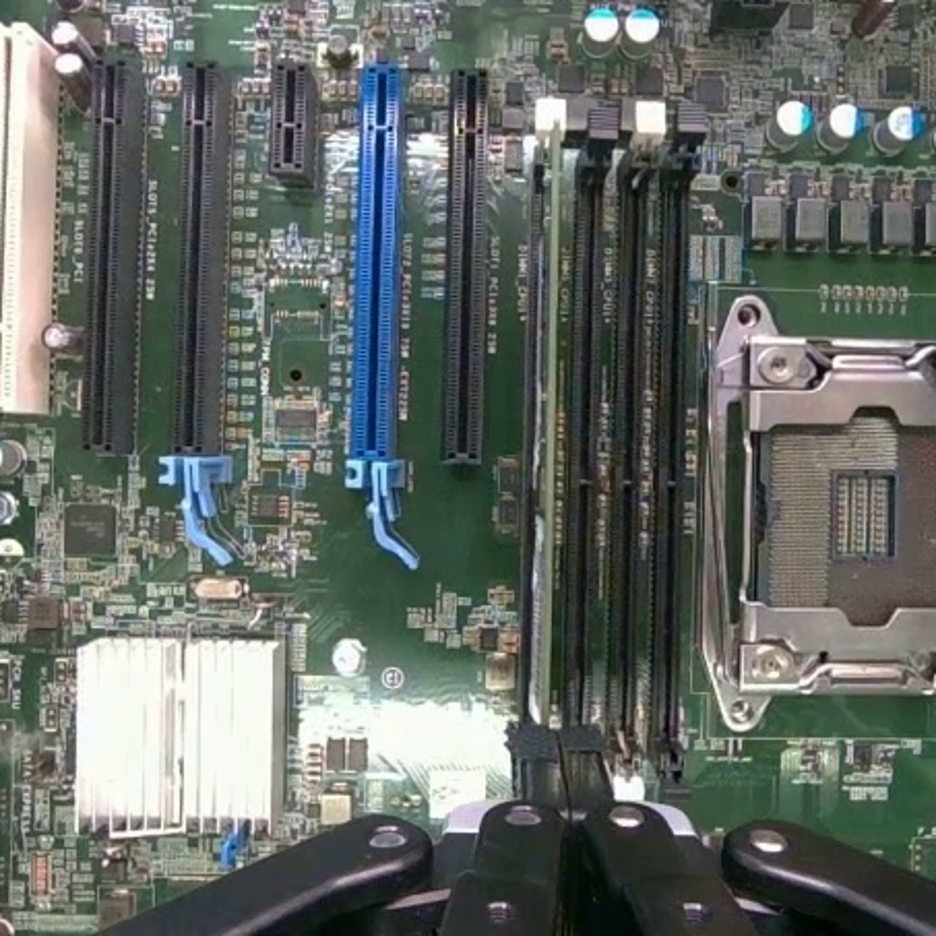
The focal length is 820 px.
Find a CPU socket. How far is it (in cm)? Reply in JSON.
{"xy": [870, 558], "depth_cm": 19.4}
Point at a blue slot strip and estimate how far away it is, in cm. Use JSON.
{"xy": [375, 470], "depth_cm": 18.3}
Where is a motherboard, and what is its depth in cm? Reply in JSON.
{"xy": [416, 356], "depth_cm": 19.4}
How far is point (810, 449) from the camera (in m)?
0.193
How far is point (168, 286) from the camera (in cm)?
19.2
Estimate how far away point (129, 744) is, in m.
0.182
